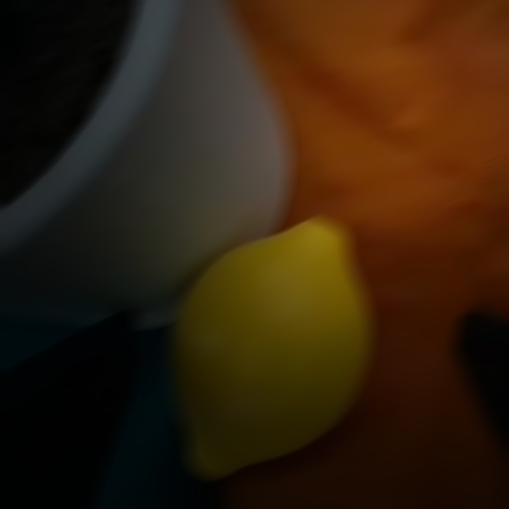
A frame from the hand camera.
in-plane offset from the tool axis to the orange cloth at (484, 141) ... 43 mm right and 45 mm up
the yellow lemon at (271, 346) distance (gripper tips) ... 21 mm
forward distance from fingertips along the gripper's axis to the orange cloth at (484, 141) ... 15 mm
